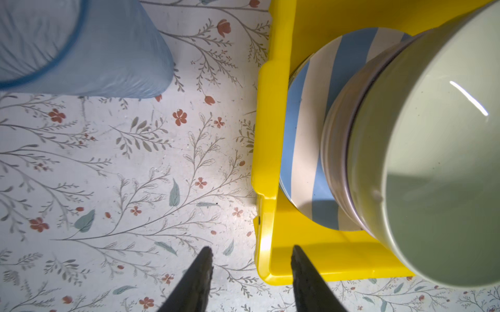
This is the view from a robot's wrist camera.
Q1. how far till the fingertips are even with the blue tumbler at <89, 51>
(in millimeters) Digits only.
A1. 23

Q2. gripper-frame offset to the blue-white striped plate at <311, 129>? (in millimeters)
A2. right 66, then up 28, then forward 114

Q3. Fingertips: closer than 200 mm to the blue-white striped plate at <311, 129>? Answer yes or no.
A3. yes

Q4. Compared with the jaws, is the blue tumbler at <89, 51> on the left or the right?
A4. left

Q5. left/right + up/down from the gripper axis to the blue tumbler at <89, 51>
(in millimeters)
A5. left 66, then up 92

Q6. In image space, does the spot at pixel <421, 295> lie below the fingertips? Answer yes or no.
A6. yes

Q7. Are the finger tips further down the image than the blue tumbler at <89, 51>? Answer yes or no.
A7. yes

